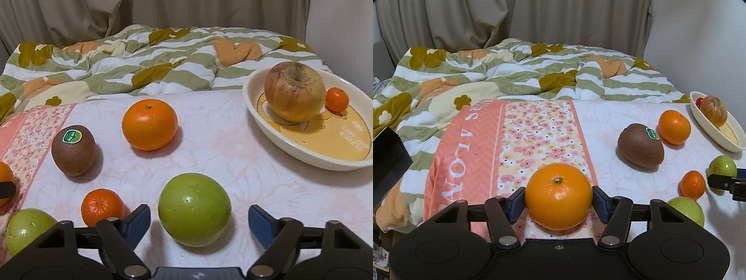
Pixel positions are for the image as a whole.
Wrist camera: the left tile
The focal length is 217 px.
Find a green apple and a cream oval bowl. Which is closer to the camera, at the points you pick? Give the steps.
Green apple: at (194, 209), depth: about 13.2 cm
Cream oval bowl: at (320, 140), depth: about 22.2 cm
Compare the depths: 13.2 < 22.2
Closer: green apple
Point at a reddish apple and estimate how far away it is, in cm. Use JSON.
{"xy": [295, 90], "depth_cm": 20.1}
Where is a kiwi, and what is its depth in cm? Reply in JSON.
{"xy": [74, 150], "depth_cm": 19.1}
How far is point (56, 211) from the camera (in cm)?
18.3
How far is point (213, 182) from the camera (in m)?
0.15
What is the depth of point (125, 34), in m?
1.02
